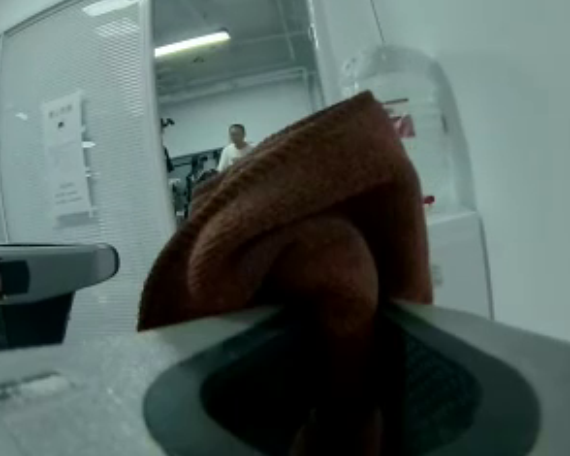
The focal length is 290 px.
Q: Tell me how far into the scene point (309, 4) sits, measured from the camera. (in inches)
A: About 46.3 in.
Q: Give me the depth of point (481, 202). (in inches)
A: About 23.8 in.
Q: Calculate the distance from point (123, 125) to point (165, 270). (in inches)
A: About 64.8 in.
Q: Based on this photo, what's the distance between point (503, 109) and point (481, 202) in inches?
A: About 10.1 in.
